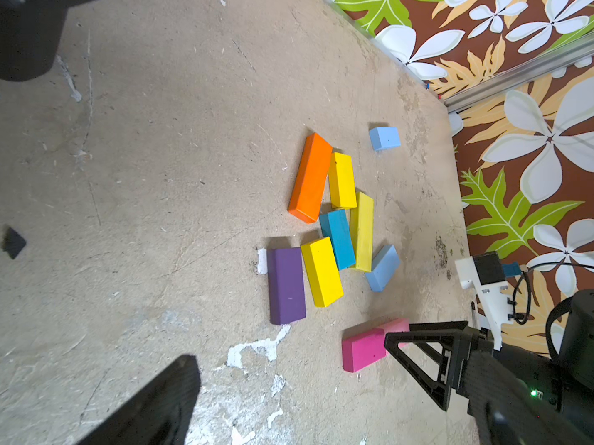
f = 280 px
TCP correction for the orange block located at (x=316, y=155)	Left 0.022 m and up 0.004 m
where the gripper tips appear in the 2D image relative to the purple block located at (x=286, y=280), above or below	Below
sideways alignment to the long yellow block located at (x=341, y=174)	Right 0.005 m
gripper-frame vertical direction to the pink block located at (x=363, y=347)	Down
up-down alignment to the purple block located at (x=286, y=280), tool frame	Down 0.071 m
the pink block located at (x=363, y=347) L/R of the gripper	Right
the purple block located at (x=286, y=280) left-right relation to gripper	Left
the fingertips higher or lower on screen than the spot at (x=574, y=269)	Lower
